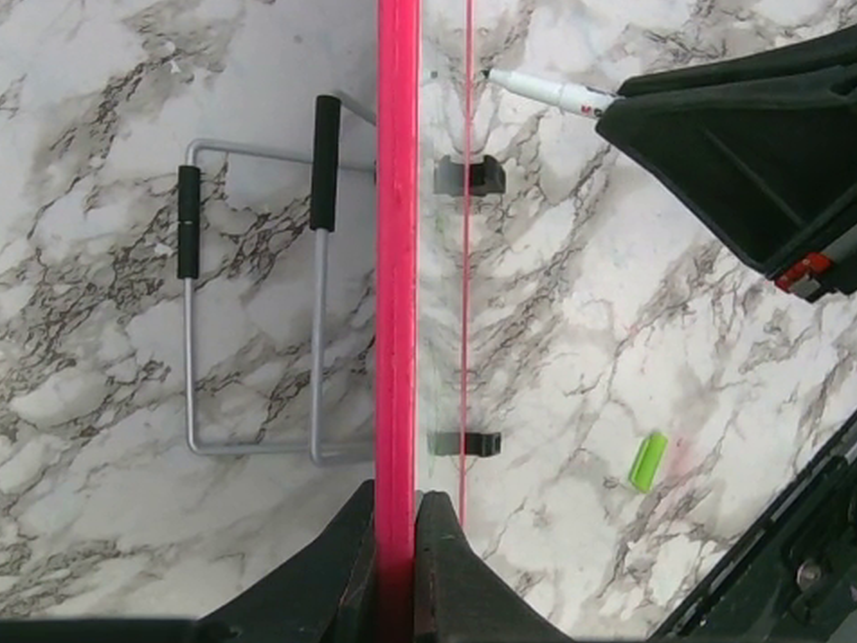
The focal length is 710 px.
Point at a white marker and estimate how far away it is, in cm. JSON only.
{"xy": [569, 96], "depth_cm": 25.7}
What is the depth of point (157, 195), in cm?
33.6
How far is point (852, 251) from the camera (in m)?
0.228
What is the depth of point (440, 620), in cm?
7.8
